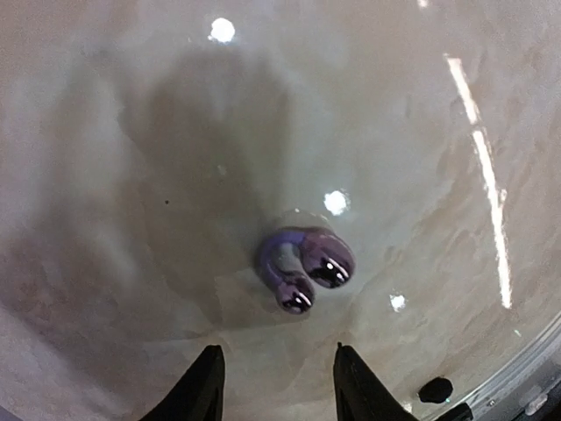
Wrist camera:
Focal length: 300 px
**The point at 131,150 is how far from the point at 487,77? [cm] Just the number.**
12.2

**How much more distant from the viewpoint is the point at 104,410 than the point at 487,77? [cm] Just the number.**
3.4

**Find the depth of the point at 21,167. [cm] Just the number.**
6.8

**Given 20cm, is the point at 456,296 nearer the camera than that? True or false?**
true

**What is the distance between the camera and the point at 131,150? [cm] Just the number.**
7.4

